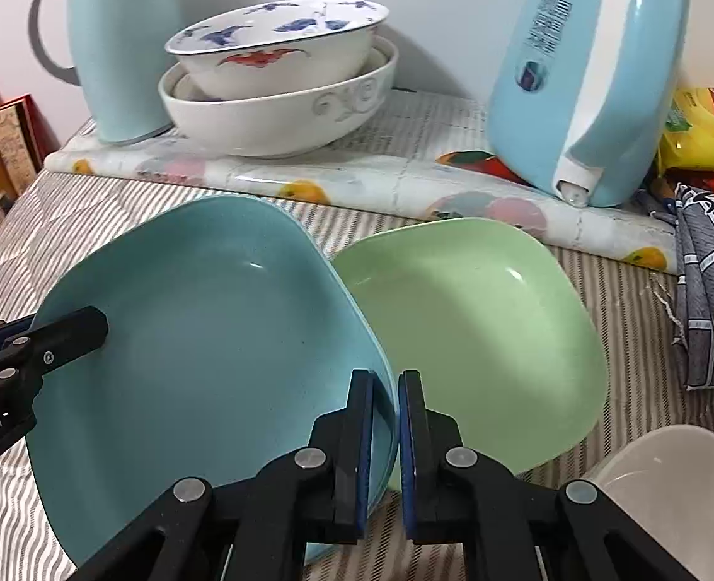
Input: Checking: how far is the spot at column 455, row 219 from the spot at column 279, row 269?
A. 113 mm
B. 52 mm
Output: A
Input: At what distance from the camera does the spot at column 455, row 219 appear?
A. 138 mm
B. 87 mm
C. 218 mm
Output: C
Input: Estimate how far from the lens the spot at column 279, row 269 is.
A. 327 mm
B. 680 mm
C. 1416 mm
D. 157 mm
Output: D
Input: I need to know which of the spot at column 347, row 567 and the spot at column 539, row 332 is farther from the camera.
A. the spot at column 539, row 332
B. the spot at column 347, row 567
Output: A
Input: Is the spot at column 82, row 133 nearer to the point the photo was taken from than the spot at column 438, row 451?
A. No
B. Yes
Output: A
